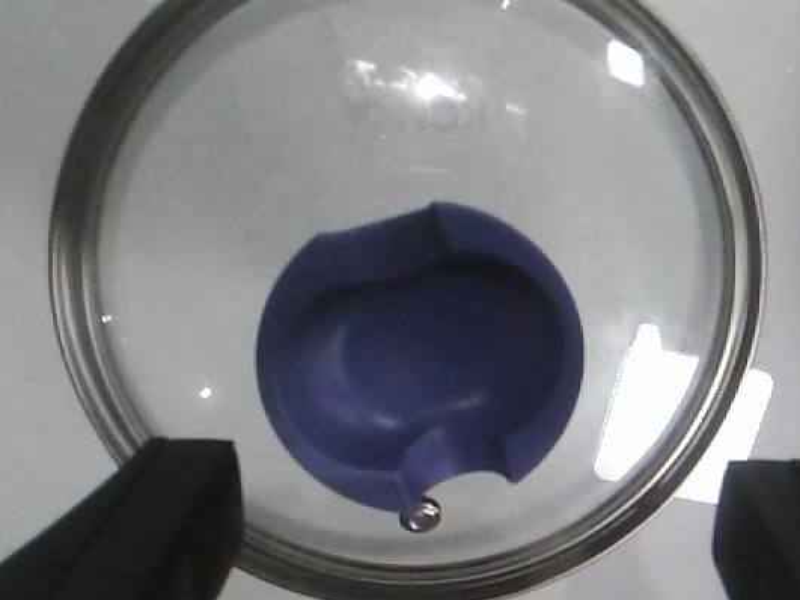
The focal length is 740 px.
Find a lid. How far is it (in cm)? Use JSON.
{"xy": [413, 249], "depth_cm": 14.0}
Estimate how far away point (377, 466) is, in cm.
14.6
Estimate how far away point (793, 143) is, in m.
0.19
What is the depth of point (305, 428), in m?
0.14
